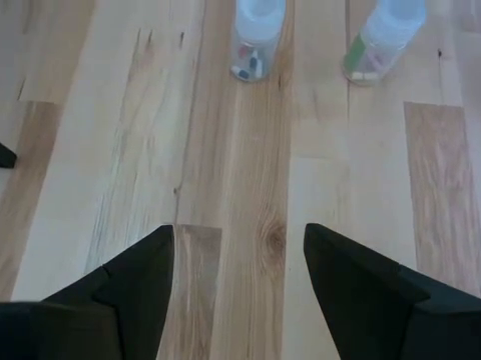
Q1. What distance along the pointing axis separates the jaws from the bottle at 399,15, in cm?
A1. 13.4 cm.

Q2. Tell me the sideways distance I'd have to cover to line up with the white cap at 268,28. (in cm)
A2. 2.7 cm to the right.

Q3. Along the direction of approach, how far does the white cap at 268,28 lie ahead of the tips, in cm?
A3. 13.6 cm.

Q4. The gripper must shift which way to line up with the bottle at 399,15, left or right?
A4. Right.

